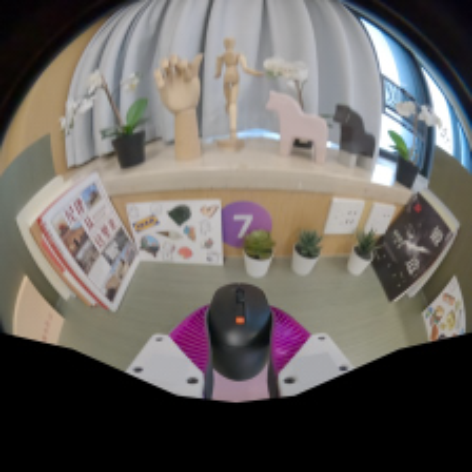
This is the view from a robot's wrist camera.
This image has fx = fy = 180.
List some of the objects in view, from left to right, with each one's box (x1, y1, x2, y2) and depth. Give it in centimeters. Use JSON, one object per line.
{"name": "potted white orchid", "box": [59, 70, 148, 169], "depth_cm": 31.3}
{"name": "white sticker sheet", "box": [126, 200, 223, 266], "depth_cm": 37.9}
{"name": "purple round sticker", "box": [221, 202, 272, 249], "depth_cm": 37.1}
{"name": "small potted succulent", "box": [242, 230, 276, 278], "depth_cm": 35.6}
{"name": "pink horse figurine", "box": [266, 91, 329, 164], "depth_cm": 32.2}
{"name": "small potted succulent", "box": [291, 230, 322, 276], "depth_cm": 35.6}
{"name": "white wall socket", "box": [324, 198, 365, 234], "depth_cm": 34.7}
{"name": "black horse figurine", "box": [333, 105, 375, 158], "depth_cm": 31.4}
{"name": "small potted succulent", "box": [348, 230, 377, 276], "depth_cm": 35.9}
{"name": "white wall socket", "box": [365, 202, 396, 234], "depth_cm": 34.5}

